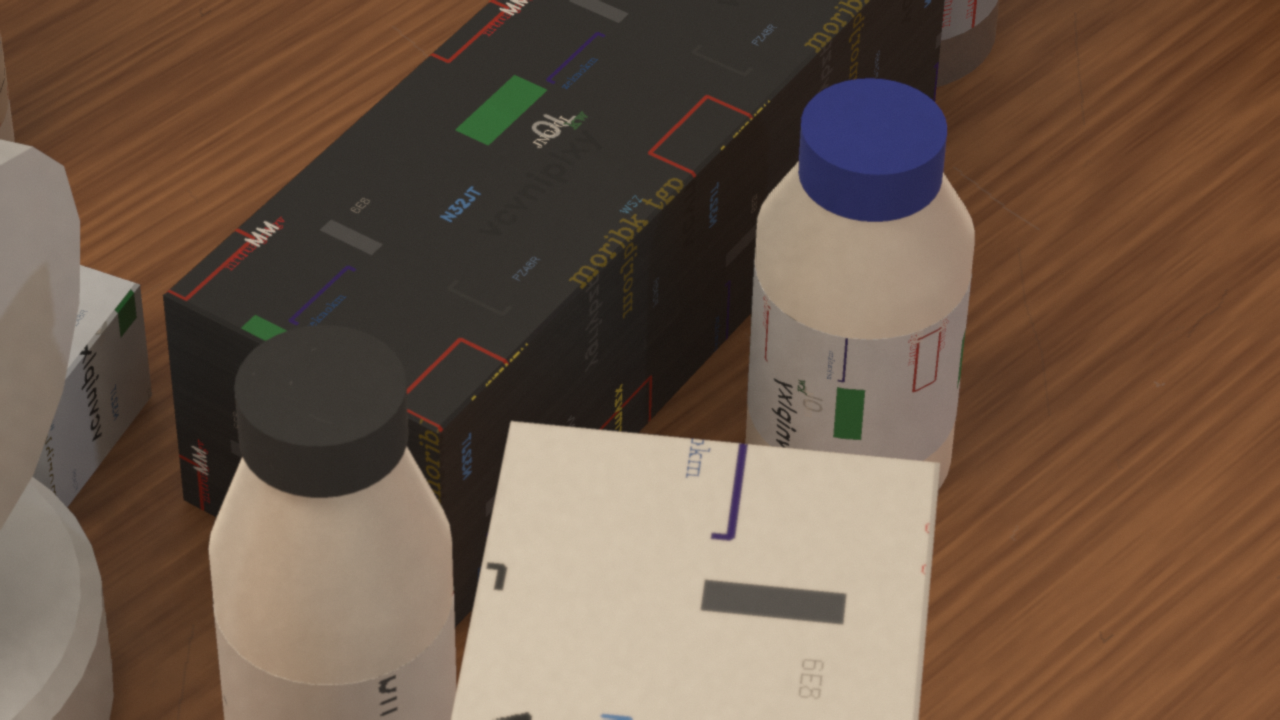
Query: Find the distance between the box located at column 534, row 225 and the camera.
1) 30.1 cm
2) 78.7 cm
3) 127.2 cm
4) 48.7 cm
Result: 2
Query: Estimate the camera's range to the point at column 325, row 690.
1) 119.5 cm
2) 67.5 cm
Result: 2
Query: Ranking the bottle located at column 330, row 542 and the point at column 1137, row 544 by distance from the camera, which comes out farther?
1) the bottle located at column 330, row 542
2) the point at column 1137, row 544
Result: 2
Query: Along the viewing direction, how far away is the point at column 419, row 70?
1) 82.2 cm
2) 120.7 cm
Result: 1
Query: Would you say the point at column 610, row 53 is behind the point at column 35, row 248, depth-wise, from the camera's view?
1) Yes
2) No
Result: 1
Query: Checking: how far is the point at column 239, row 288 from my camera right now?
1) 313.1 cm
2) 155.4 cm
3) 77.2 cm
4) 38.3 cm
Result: 3
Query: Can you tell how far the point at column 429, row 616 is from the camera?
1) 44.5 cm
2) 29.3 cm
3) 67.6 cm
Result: 3
